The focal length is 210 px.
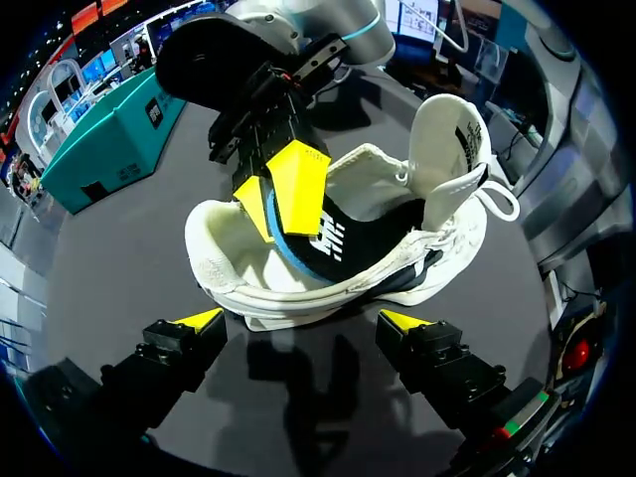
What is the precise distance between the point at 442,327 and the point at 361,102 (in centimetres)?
44.0

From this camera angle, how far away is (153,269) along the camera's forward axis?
0.652ft

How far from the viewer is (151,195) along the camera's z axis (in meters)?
0.251

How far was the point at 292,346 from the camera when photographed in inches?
6.75

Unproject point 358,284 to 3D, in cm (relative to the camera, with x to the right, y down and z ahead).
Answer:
(2.4, 2.4, 10.5)

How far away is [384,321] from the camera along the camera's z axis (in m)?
0.096

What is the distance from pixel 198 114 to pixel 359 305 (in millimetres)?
479

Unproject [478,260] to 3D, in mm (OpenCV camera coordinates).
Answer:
(214, 29, 207)

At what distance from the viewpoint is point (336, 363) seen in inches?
6.47

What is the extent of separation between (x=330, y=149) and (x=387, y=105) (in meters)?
0.220

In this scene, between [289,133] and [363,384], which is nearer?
[289,133]

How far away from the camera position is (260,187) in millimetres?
99

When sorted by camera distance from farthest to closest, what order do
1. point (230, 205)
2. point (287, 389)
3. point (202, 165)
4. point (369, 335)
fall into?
point (202, 165) > point (369, 335) > point (287, 389) > point (230, 205)

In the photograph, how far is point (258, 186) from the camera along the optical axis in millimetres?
99

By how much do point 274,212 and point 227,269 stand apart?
36 millimetres

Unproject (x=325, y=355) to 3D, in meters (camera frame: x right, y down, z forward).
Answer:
(0.012, 0.105, 0.168)

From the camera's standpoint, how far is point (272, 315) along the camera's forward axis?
0.117 metres

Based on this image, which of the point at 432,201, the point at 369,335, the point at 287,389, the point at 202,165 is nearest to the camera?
the point at 432,201

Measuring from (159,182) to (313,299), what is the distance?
314mm

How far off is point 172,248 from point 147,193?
13.3 centimetres

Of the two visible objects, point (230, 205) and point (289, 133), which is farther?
point (230, 205)

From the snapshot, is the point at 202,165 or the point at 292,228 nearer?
the point at 292,228

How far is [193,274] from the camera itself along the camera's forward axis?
0.200m
